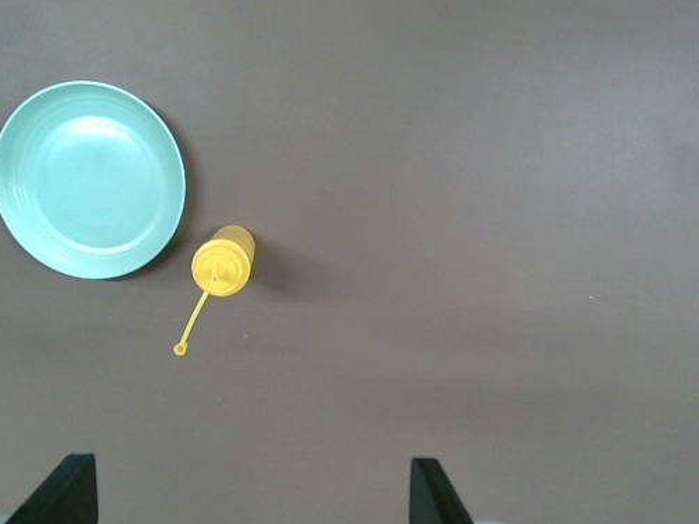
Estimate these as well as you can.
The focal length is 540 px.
Only counting the approach direction, the yellow squeeze bottle is forward of the fingertip plane by 27.2 centimetres.
I need to move sideways to line up with the yellow squeeze bottle, and the move is 4.2 centimetres left.
